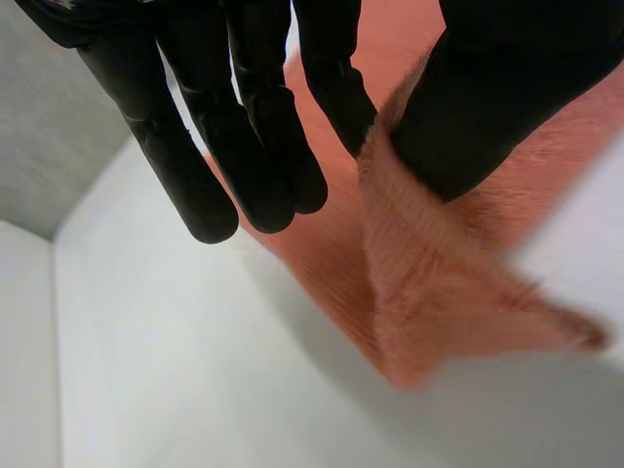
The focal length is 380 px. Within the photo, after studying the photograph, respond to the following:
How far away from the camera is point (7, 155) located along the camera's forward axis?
1.857 feet

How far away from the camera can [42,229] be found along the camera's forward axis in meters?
0.629

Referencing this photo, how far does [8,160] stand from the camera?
0.569 m

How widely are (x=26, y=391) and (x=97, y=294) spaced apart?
0.107m

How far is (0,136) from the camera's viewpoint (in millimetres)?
553

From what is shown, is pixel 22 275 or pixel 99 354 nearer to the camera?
pixel 99 354

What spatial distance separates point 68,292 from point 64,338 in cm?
7.7

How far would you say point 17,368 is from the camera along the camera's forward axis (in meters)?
0.368

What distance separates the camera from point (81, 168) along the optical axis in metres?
0.623

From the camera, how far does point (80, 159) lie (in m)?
0.617

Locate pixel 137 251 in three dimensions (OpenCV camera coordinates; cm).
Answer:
(-18.7, 1.5, 40.8)

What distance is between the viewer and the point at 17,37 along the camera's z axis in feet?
1.702

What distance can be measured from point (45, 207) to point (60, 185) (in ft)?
0.144

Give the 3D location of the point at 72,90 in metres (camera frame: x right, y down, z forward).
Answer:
(-0.364, -0.223, 0.574)

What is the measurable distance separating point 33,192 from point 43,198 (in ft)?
0.052

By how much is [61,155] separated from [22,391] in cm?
39.3

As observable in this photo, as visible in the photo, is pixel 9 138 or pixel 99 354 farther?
pixel 9 138

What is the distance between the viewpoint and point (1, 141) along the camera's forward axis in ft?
1.822

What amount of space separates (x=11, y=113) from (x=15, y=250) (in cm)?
19.8

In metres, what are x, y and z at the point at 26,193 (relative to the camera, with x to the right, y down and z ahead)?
(-0.451, -0.069, 0.598)
